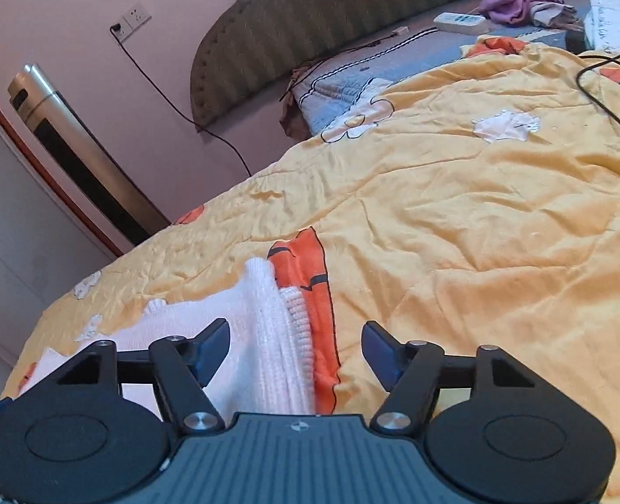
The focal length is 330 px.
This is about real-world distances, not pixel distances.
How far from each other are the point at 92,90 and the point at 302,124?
843 mm

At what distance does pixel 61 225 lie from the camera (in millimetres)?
1158

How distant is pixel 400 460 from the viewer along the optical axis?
4.8cm

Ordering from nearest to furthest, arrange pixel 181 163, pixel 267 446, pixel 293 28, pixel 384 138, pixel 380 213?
pixel 267 446, pixel 380 213, pixel 384 138, pixel 293 28, pixel 181 163

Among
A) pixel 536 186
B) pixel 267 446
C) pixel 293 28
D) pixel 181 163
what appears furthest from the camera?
pixel 181 163

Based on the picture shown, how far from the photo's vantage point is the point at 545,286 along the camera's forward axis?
0.467 feet

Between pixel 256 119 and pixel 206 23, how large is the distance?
417mm

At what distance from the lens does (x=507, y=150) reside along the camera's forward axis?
0.742 ft

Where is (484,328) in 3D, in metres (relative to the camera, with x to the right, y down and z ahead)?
(0.089, 0.039, 0.149)

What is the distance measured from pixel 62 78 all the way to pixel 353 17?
3.731ft

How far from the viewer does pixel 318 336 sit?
20.0 cm

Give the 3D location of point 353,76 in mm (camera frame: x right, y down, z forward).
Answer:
(93, -364, 612)

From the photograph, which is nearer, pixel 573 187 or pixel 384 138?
pixel 573 187

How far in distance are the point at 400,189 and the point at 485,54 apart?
0.292 metres

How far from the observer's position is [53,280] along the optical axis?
101.4cm

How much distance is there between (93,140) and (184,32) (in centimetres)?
53.0

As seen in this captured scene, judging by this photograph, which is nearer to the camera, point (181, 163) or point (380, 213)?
point (380, 213)

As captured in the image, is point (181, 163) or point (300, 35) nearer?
point (300, 35)

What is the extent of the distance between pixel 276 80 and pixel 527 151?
40.56 inches

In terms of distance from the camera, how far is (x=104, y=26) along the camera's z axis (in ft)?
2.700

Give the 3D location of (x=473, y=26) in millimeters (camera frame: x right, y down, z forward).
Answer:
(378, -509, 550)

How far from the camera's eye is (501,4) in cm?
52.7

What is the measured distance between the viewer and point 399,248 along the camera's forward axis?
0.718ft
